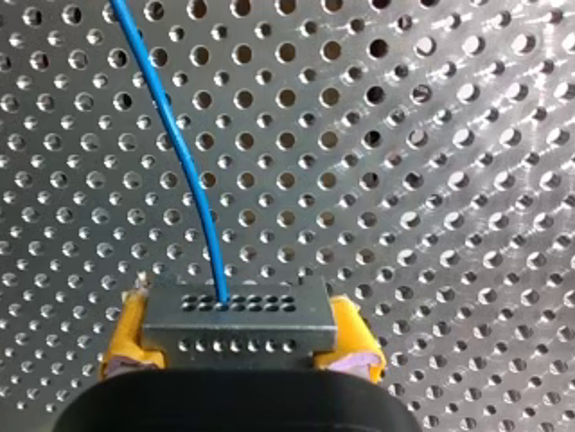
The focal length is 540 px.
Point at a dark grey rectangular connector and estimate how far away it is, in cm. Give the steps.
Location: (263, 332)
Edges: (144, 321), (335, 328)
Span in pixels = √((335 − 144)² + (328 − 321)²) = 191 px
True span ≈ 3.9 cm
Depth = focal length × true span ÷ span in pixels = 540 × 3.9 ÷ 191 = 11.0 cm
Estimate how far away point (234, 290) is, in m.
0.12
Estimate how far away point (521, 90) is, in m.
0.24
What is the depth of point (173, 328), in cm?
11.1
